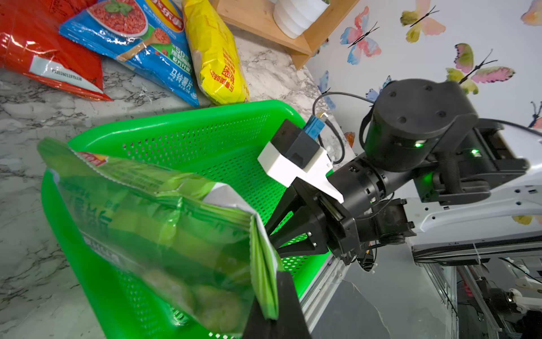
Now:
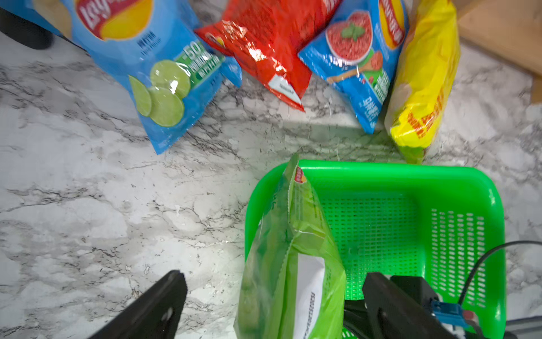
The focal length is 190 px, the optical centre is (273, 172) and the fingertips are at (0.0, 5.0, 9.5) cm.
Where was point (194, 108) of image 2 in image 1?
out of view
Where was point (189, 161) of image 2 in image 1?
out of view
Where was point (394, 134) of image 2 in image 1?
[209, 91]
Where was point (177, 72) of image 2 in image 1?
out of view
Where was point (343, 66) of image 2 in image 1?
[127, 42]
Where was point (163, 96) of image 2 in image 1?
out of view
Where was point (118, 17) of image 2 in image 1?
out of view
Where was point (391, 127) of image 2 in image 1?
[203, 87]
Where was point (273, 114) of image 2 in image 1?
[70, 114]
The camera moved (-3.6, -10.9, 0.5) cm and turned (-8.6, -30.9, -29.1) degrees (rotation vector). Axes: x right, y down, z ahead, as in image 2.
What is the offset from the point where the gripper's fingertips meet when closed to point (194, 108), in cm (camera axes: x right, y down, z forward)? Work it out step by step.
In image 1: out of view, so can't triangulate
Depth: about 24.8 cm
Right of the camera: about -10.3 cm
Down from the camera: about -7.8 cm
From the fingertips = (right, down, depth) - fingertips = (-10.3, -7.8, 24.8) - (0.0, 5.0, 9.5) = (-10.3, -12.8, 15.3) cm
Between the fingers? no
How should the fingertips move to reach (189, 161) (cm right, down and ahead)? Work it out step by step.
In image 1: out of view, so can't triangulate
Depth: about 28.2 cm
Right of the camera = (x - centre x) * depth / focal length = (189 - 273) * 28.2 / 190 = -12.5 cm
Down from the camera = (y - centre y) * depth / focal length = (161 - 172) * 28.2 / 190 = -1.6 cm
From the fingertips = (right, down, depth) - fingertips = (-12.5, -1.6, 28.2) - (0.0, 5.0, 9.5) = (-12.5, -6.6, 18.7) cm
Between the fingers? no
